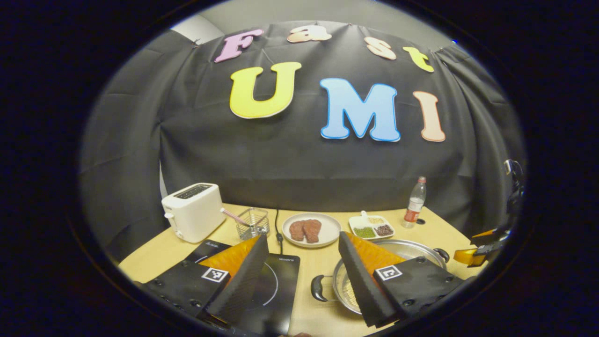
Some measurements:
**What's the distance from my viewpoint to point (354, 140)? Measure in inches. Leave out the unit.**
24.2

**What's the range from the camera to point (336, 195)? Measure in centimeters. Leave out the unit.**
66.6

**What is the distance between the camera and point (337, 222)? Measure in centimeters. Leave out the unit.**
54.4

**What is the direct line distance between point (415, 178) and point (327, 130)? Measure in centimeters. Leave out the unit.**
54.6

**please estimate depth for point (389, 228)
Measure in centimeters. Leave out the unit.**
47.4

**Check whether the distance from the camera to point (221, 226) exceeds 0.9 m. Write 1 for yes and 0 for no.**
0

